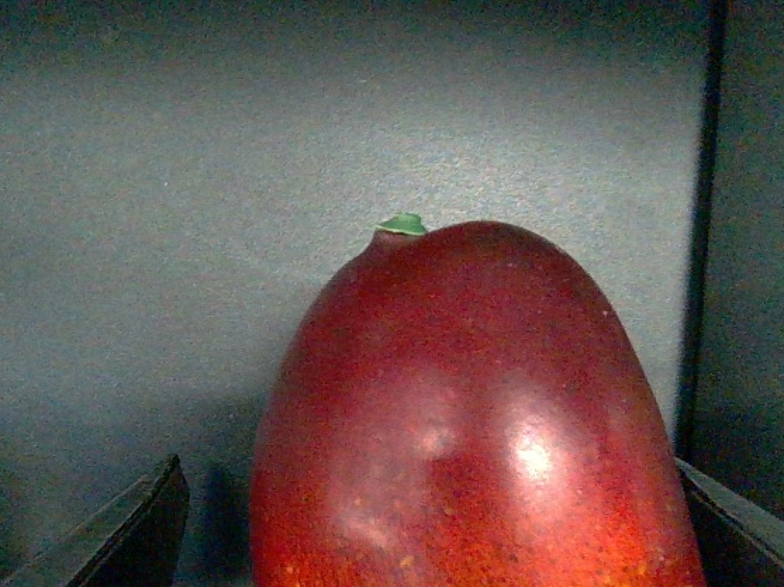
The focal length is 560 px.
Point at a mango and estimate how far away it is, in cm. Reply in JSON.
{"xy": [473, 479], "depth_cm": 6.5}
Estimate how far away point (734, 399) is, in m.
0.11
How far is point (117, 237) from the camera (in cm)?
11.6
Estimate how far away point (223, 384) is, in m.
0.12
